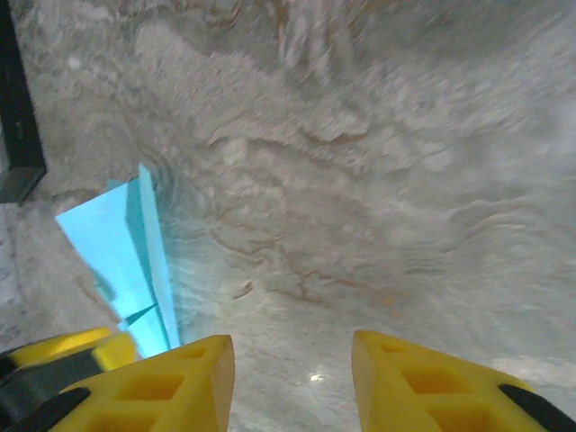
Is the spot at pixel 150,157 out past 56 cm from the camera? No.
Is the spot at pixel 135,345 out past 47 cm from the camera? No.
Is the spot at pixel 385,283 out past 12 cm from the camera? Yes.
